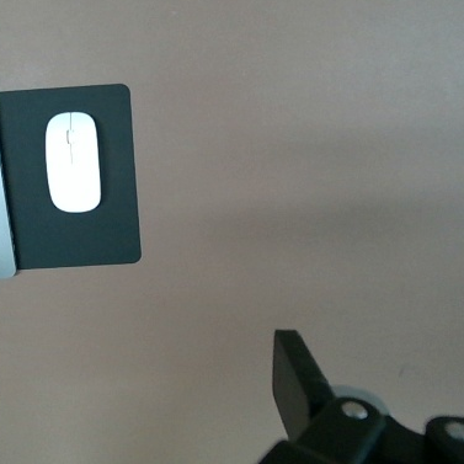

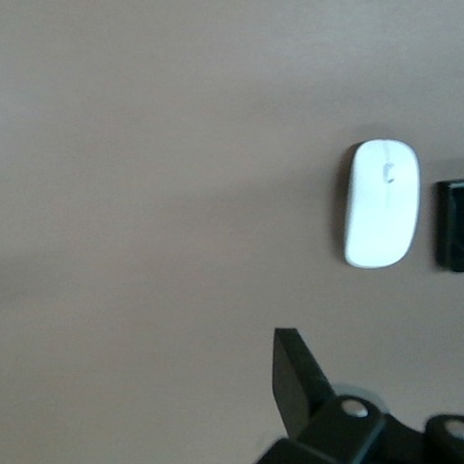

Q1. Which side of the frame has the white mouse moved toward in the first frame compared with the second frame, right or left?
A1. Left

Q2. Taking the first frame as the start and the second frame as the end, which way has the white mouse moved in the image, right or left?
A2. Right

